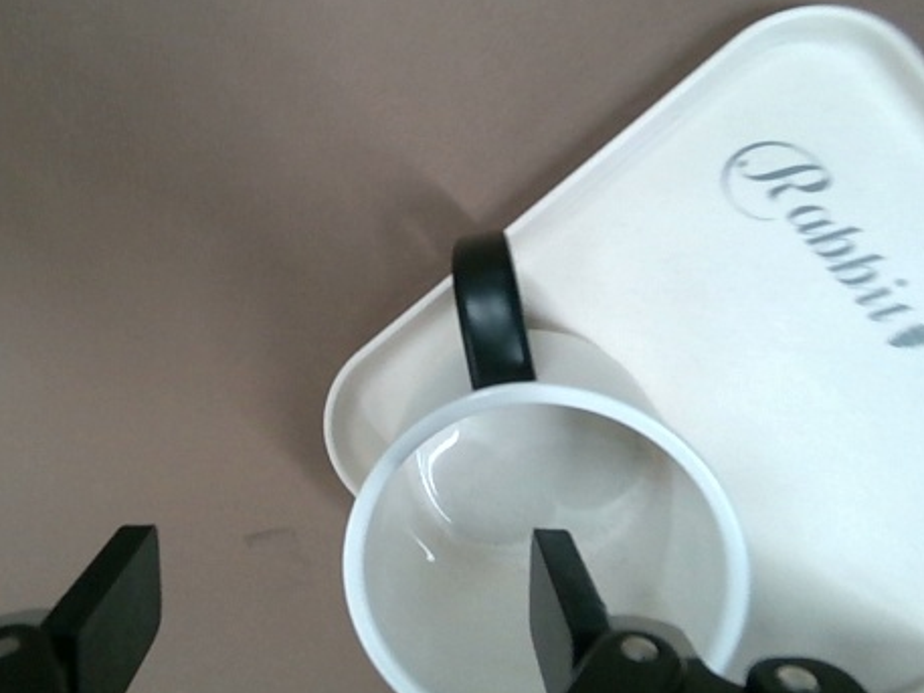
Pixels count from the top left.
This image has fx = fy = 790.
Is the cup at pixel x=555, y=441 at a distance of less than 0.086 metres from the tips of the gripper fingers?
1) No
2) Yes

1

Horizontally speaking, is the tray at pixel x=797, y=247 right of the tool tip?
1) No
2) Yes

2

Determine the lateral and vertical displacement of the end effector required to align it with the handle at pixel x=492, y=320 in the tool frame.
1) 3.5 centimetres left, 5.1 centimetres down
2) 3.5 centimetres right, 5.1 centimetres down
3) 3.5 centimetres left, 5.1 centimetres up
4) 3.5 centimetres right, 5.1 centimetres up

4

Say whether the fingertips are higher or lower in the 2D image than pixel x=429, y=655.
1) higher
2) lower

1

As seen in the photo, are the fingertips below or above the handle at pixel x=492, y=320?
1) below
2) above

1

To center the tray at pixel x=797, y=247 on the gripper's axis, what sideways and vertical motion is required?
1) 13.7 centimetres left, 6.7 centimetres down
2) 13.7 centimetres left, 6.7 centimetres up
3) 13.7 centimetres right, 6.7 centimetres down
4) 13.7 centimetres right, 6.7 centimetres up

4

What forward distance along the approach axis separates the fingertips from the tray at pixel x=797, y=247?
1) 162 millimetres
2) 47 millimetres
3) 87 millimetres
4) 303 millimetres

3

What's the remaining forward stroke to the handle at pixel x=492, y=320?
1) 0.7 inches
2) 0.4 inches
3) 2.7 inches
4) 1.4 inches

4

